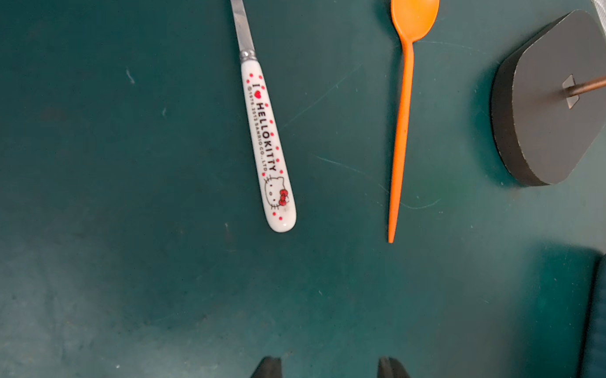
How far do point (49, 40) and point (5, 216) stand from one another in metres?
0.066

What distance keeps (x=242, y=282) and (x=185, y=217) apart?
4.0cm

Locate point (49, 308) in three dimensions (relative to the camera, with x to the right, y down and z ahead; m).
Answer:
(-0.097, 0.044, 0.121)

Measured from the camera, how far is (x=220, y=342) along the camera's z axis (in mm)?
143

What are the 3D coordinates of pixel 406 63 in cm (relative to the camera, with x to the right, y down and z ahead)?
(7.2, -8.0, 20.2)

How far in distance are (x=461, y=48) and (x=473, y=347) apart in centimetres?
22.3

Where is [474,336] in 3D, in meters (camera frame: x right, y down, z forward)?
(0.134, 0.108, 0.211)

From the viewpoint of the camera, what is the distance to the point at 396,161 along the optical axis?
192 millimetres

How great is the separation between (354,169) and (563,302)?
27.2cm

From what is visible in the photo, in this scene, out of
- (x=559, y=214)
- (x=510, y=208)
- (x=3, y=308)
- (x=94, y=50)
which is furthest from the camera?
(x=559, y=214)

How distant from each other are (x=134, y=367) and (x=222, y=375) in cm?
3.7

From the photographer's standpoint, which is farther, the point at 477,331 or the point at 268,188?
the point at 477,331

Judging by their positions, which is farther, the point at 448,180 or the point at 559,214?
the point at 559,214

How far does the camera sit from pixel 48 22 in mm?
132

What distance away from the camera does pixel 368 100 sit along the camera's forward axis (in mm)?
191

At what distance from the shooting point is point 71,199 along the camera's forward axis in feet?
0.420

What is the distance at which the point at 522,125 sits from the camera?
0.747ft

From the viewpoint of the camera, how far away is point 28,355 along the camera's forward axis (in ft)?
0.385

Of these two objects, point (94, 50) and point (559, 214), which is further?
point (559, 214)

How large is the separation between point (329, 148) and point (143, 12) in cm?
10.6

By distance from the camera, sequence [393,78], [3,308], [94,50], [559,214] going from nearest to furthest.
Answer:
[3,308]
[94,50]
[393,78]
[559,214]

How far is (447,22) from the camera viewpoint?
229 mm

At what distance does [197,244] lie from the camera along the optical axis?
0.144 m
